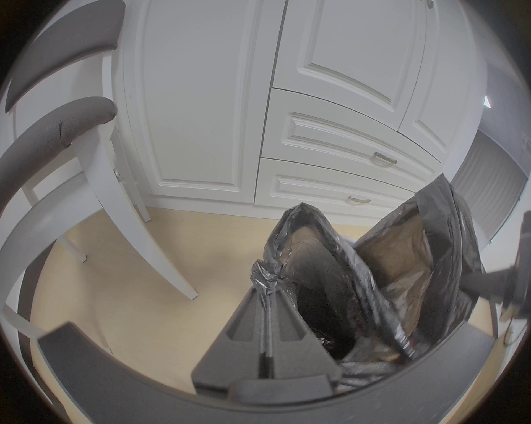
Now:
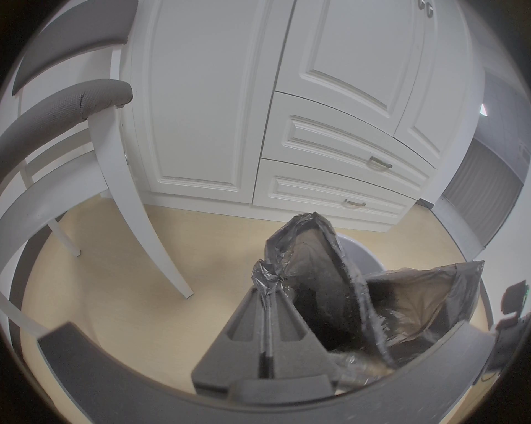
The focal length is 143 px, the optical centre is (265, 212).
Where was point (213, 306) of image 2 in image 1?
[217, 307]
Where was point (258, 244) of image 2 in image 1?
[260, 243]
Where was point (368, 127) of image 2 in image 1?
[372, 122]
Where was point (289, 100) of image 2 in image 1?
[287, 96]
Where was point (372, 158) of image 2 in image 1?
[376, 154]
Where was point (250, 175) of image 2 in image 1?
[251, 175]
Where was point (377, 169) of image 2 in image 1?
[382, 165]
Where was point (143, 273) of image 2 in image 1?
[149, 276]
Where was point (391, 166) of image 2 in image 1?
[396, 162]
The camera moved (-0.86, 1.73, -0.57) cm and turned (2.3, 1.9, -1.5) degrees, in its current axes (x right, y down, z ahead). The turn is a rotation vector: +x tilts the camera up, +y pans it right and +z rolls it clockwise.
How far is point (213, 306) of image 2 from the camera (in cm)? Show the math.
Same point in image 1: (217, 307)
Lens distortion: too large to triangulate
Depth by eye ≈ 32.2 cm
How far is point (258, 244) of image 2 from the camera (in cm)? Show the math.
Same point in image 1: (260, 243)
Lens distortion: small
Without the rotation = (260, 243) rotated by (-2.3, -1.9, 1.5) degrees = (254, 249)
Disparity in y = 249 − 244 = 5 px, too small to triangulate
Depth by eye ≈ 49.9 cm
